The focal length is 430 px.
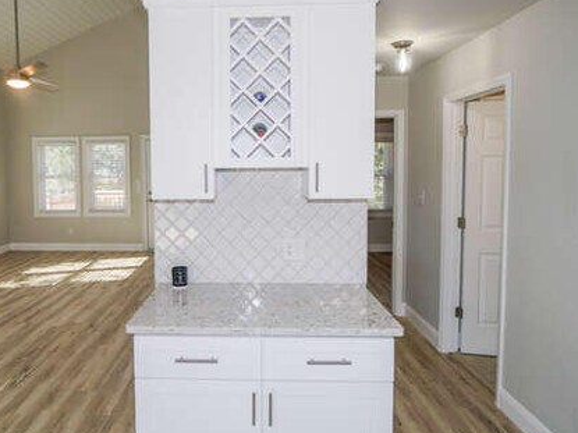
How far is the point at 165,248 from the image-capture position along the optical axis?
2283mm

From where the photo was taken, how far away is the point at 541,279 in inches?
104

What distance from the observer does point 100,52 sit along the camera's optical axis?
24.3 ft

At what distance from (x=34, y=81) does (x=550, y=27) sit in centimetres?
480

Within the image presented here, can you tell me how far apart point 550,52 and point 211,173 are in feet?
6.41

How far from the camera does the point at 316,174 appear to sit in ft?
6.77

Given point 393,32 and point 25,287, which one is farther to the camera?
point 25,287

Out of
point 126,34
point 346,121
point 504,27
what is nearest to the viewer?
point 346,121

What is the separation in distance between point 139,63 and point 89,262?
3627 millimetres

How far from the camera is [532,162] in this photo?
2686 mm

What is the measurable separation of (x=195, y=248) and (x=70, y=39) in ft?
22.9

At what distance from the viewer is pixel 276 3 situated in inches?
79.6

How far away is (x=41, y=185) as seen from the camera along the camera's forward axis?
7533mm

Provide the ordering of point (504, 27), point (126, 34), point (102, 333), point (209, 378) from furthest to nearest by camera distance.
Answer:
1. point (126, 34)
2. point (102, 333)
3. point (504, 27)
4. point (209, 378)

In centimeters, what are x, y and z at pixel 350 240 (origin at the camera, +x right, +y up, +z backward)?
(31, -12, -235)

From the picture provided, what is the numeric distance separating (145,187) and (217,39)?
6.15 metres

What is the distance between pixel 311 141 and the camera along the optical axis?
6.72ft

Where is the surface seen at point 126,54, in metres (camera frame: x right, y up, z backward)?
(-2.95, 2.91, -7.44)

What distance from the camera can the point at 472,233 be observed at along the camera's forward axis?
369 centimetres

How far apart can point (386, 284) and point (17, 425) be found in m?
4.71

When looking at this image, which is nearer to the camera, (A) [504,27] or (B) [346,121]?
(B) [346,121]

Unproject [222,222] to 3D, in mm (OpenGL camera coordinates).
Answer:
(-367, -30, -2295)
